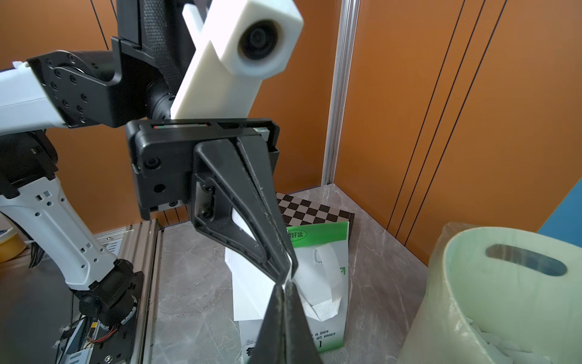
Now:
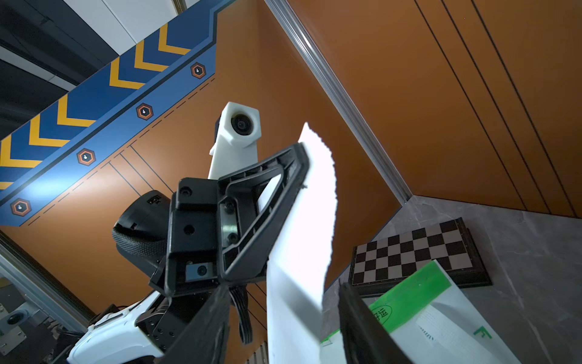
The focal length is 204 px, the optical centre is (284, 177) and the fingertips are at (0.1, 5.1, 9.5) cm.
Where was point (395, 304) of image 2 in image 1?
[310, 233]
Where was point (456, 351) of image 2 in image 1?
[328, 272]
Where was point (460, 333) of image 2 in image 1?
[336, 264]
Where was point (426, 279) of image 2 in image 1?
[335, 229]
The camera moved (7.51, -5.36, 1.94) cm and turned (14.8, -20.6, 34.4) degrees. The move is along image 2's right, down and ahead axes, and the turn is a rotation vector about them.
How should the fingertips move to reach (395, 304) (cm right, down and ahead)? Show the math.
Same point in image 1: (310, 233)
Lens distortion: small, but non-square pixels can throw off triangulation
Depth by eye: about 24.0 cm
Right of the camera: about 13.1 cm
Down from the camera: about 14.0 cm
Offset = (right, down, depth) - fingertips = (13.1, 14.0, 24.0) - (0.1, 5.1, 9.5) = (13.0, 8.9, 14.5) cm
Would the fingertips close on that exact spot? no
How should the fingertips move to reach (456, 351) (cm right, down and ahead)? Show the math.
Same point in image 1: (328, 272)
Lens distortion: small
Corrected for the turn = (328, 272) rotated by (-14.8, 20.6, -34.4) degrees = (519, 287)
Parallax in y = 287 - 351 = -64 px
Pixels from centre = 287 - 177 = 110 px
Depth = (focal length * move down - pixels from centre * move ahead) / parallax = (204 * (-5.36) - 110 * 1.94) / (-64) = (-1093.44 - 213.4) / (-64) = -1306.84 / (-64) = 20.4 cm
Right of the camera: about 17.3 cm
Down from the camera: about 16.2 cm
Offset = (right, down, depth) - fingertips = (17.3, 16.2, 20.4) - (0.1, 5.1, 9.5) = (17.2, 11.1, 10.9) cm
Would the fingertips close on that exact spot? no
